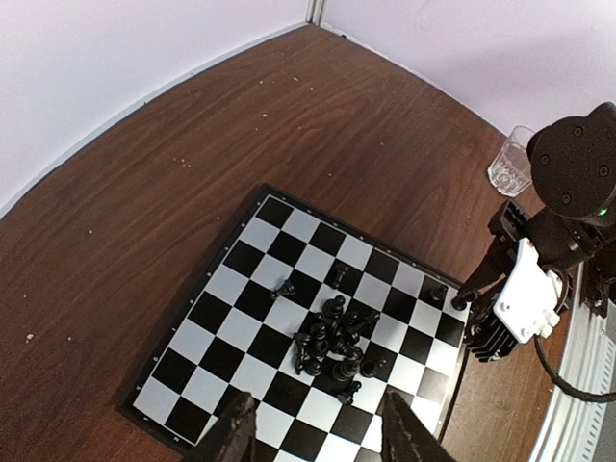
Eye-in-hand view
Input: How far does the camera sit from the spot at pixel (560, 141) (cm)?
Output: Around 14.3 centimeters.
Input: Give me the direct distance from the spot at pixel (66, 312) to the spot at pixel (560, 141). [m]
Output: Around 0.435 meters, point to point.
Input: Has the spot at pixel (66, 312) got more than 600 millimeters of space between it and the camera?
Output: No
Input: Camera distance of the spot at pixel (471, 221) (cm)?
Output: Maybe 41.2 centimeters.
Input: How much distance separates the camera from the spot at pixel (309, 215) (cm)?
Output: I'd say 35.0 centimeters.
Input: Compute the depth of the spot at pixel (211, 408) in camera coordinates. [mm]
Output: It's roughly 240 millimeters from the lens.
